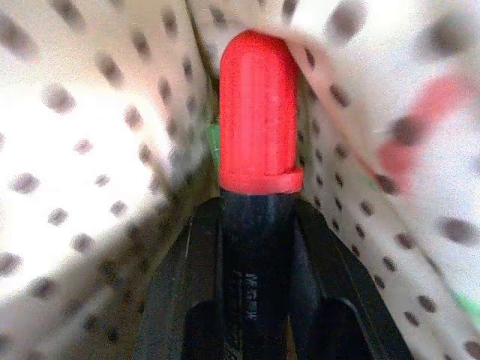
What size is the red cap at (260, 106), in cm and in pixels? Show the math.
Actual span ≈ 3.6 cm
Opposite edges: (260, 34), (260, 193)
Span in pixels = 193 - 34 = 159 px
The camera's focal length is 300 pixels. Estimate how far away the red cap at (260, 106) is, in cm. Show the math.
Distance from the camera = focal length × actual span / span in pixels = 300 × 3.6 / 159 = 6.8 cm
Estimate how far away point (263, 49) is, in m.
0.066
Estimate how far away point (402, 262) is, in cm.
8.0
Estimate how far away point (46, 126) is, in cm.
6.0
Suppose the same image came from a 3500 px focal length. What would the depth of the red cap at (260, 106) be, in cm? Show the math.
Distance from the camera = focal length × actual span / span in pixels = 3500 × 3.6 / 159 = 79.2 cm
